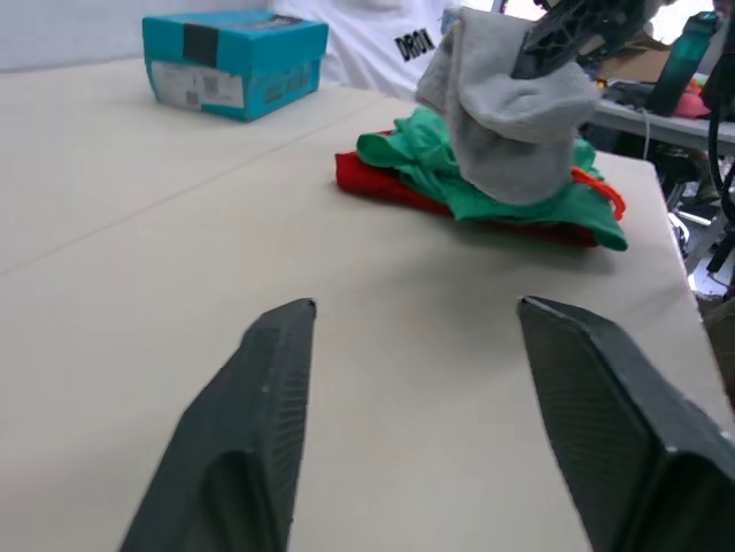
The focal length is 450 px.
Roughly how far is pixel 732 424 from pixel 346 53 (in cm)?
82.7

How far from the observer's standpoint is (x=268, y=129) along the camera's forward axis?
0.54 meters

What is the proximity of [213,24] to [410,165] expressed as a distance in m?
0.30

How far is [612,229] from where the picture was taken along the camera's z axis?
0.36 m

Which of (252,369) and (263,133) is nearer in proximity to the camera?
(252,369)

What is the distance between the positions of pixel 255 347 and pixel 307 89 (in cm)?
68.5

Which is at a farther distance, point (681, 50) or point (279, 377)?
point (681, 50)

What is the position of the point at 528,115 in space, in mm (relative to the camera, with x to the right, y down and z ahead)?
(87, -86, 243)

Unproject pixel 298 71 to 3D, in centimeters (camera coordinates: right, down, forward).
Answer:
(-9.4, -27.8, 61.7)

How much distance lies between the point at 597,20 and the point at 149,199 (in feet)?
1.09

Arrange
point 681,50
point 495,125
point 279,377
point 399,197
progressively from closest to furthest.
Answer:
point 279,377 → point 495,125 → point 399,197 → point 681,50

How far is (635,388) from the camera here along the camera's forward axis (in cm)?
6.1

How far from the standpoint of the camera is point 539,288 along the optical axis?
13.05 inches

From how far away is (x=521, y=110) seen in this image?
9.67 inches

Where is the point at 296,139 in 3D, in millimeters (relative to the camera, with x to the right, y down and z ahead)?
(-80, -155, 520)

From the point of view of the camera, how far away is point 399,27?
0.93 meters

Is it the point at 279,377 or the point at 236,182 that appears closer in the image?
the point at 279,377

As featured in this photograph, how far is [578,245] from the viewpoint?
38.7cm

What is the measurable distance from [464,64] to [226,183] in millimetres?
237

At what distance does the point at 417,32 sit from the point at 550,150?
806 mm

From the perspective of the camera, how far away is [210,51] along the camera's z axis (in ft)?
1.65

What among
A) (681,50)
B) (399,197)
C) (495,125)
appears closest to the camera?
(495,125)

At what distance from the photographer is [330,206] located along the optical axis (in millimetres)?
400
